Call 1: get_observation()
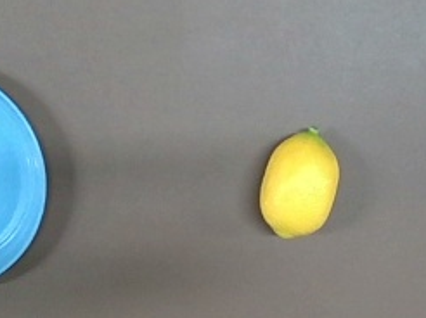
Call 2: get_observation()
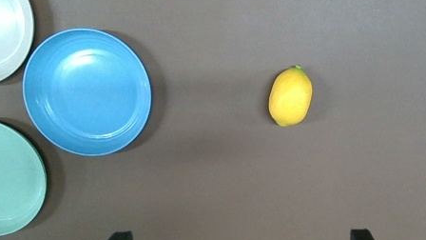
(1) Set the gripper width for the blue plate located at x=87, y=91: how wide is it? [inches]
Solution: Maybe 7.8 inches.
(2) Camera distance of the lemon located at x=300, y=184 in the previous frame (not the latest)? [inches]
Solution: Roughly 20.0 inches from the viewpoint.
